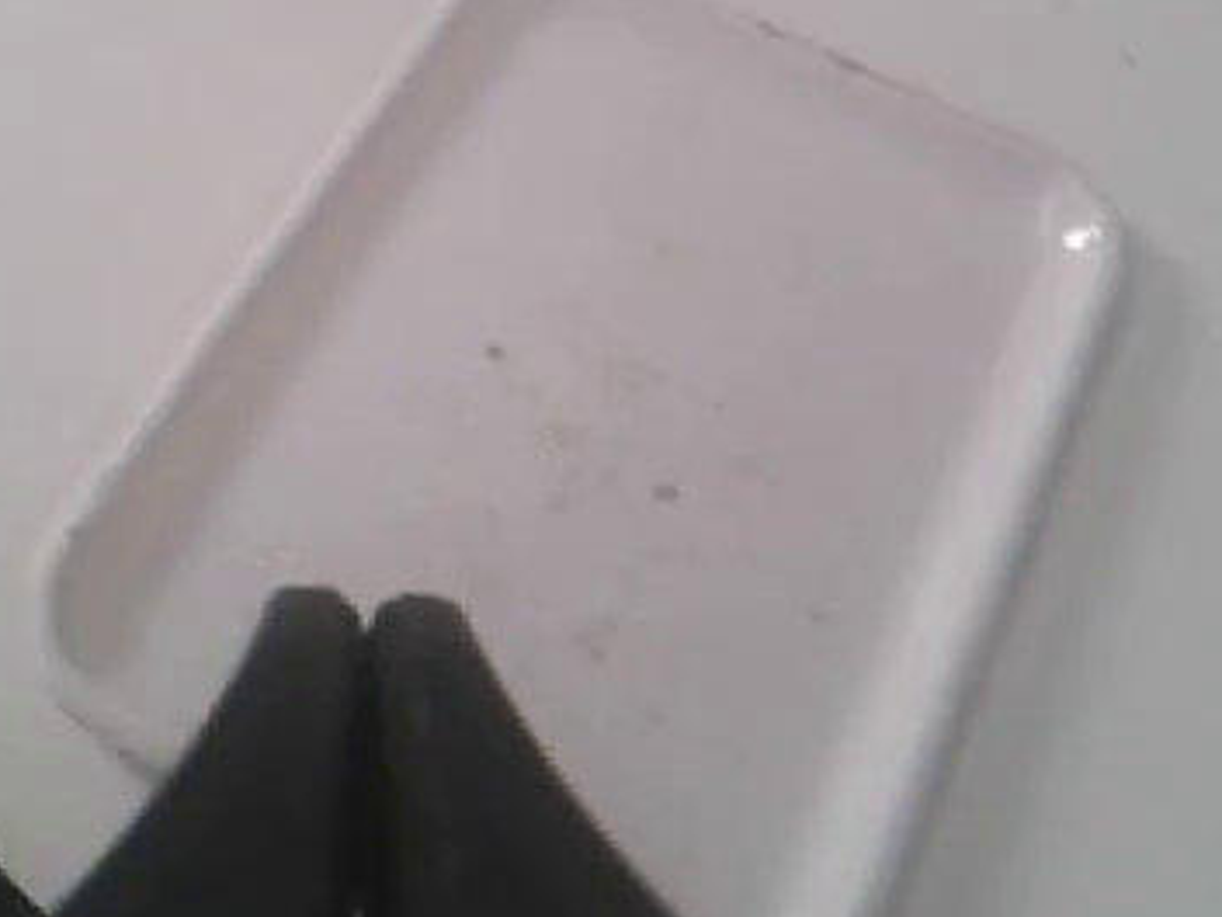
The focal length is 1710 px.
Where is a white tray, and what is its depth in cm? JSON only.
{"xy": [664, 338], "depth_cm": 43.6}
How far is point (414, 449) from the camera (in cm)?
41.5
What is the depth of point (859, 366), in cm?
43.7
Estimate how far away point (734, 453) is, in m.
0.42
